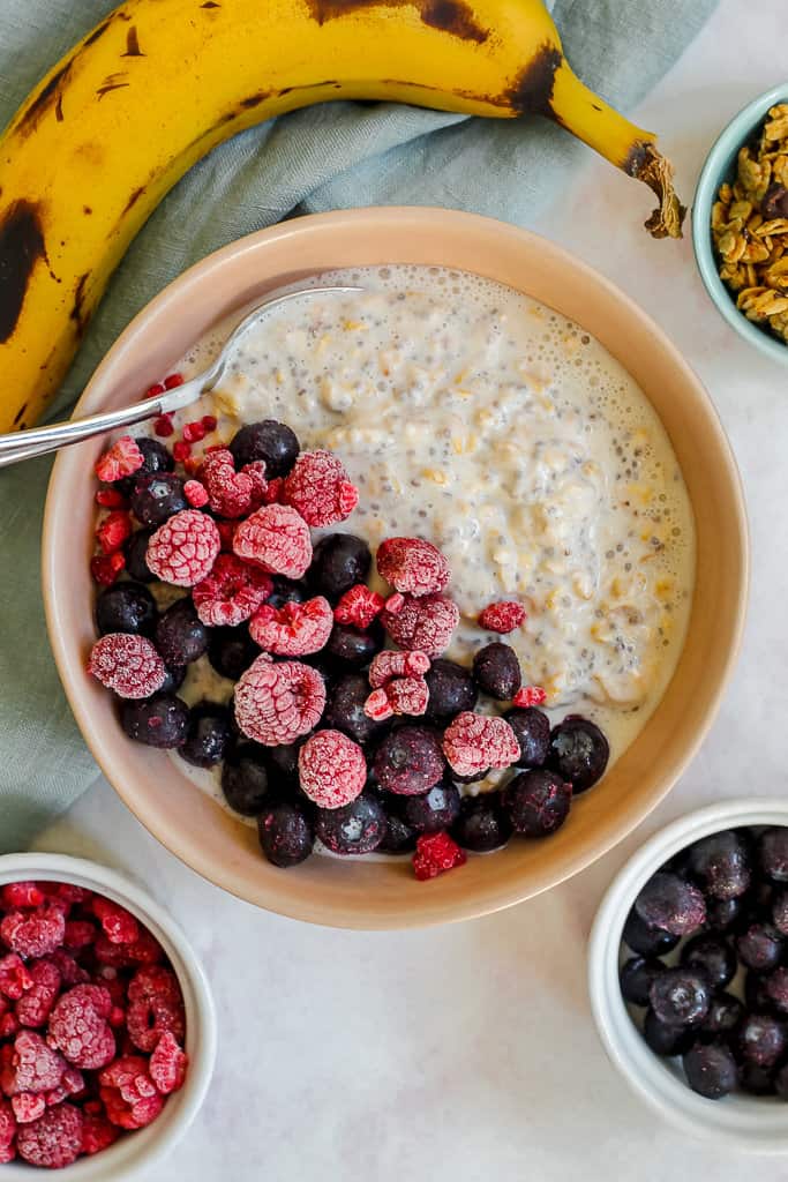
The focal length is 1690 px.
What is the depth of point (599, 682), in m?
0.392
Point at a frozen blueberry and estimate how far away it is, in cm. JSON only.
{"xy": [579, 752], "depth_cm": 38.9}
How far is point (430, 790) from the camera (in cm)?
38.3
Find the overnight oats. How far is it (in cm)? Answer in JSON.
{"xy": [397, 569], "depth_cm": 37.2}
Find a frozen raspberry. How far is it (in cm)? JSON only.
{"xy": [83, 1026], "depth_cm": 41.2}
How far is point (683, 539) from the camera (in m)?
0.396
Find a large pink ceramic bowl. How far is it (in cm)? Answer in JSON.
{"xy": [658, 734], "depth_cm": 39.0}
